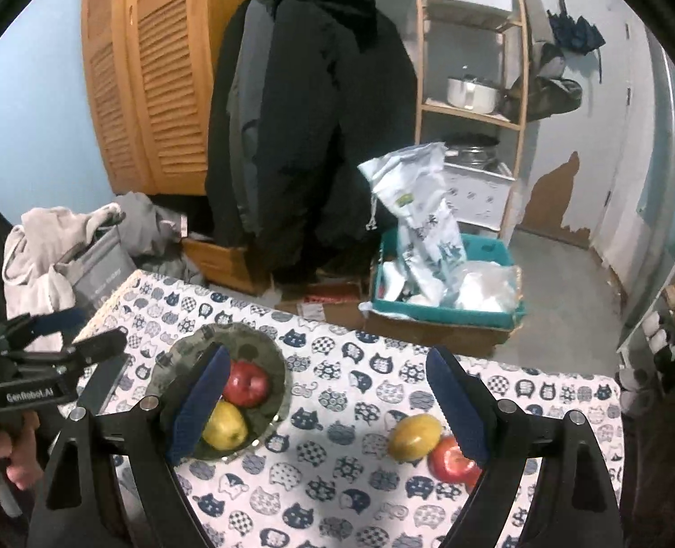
### Of the point at x=538, y=294 and the point at x=87, y=262, which one is farther from the camera?
point at x=538, y=294

### Which is closest to the camera between the point at x=548, y=317 and the point at x=324, y=344?
point at x=324, y=344

### At what distance from the camera does the point at x=446, y=314 appear in cm? Number only.
54.1

